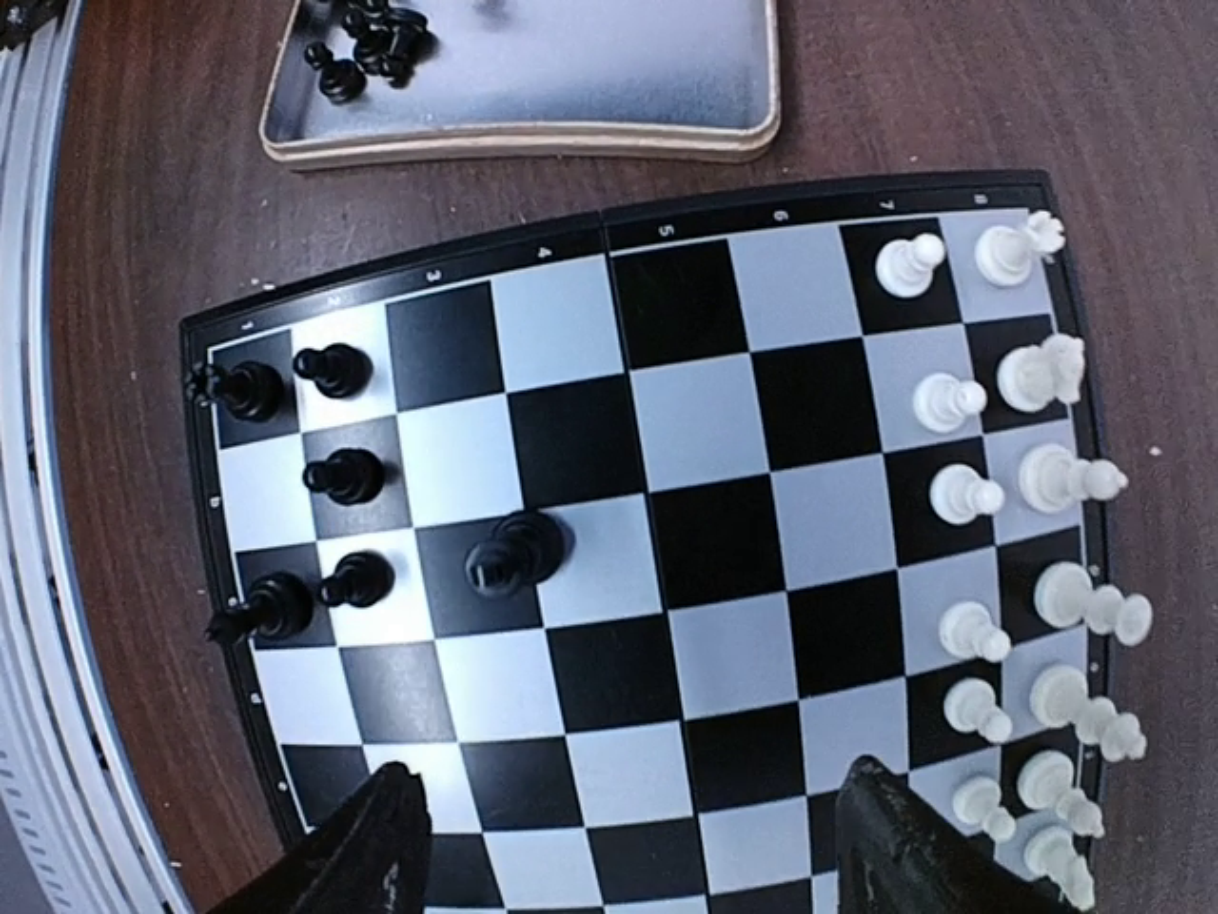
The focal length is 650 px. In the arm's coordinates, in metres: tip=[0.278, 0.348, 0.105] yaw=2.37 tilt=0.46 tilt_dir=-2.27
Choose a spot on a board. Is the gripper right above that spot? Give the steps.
Board: pixel (682, 376)
Where the gripper would land: (638, 669)
Offset right in the picture: about 0.012 m
Offset up in the picture: about 0.078 m
Picture right, in the arm's axes = (cos(yaw), sin(yaw)) = (cos(2.37), sin(2.37)) = (-0.717, 0.697)
Picture up, in the arm's axes = (-sin(yaw), cos(yaw)) = (-0.697, -0.717)
Move = offset right * picture right + offset up * picture up = 0.012 * (-0.717, 0.697) + 0.078 * (-0.697, -0.717) = (-0.063, -0.048) m
Target = tip + move = (0.278, 0.348) + (-0.063, -0.048) = (0.215, 0.300) m
Length of the move = sqrt((-0.063)^2 + (-0.048)^2) = 0.079 m
Lined up (within 0.02 m)? 0.079 >= 0.02, so no
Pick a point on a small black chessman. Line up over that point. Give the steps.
Small black chessman: pixel (391, 37)
Where the gripper would land: (638, 669)
Offset right in the picture: about -0.078 m
Offset up in the picture: about 0.199 m
Picture right, in the arm's axes = (cos(yaw), sin(yaw)) = (cos(2.37), sin(2.37)) = (-0.717, 0.697)
Picture up, in the arm's axes = (-sin(yaw), cos(yaw)) = (-0.697, -0.717)
Move = offset right * picture right + offset up * picture up = -0.078 * (-0.717, 0.697) + 0.199 * (-0.697, -0.717) = (-0.083, -0.197) m
Target = tip + move = (0.278, 0.348) + (-0.083, -0.197) = (0.195, 0.151) m
Length of the move = sqrt((-0.083)^2 + (-0.197)^2) = 0.214 m
Lined up before the move (within 0.02 m)? 0.214 >= 0.02, so no
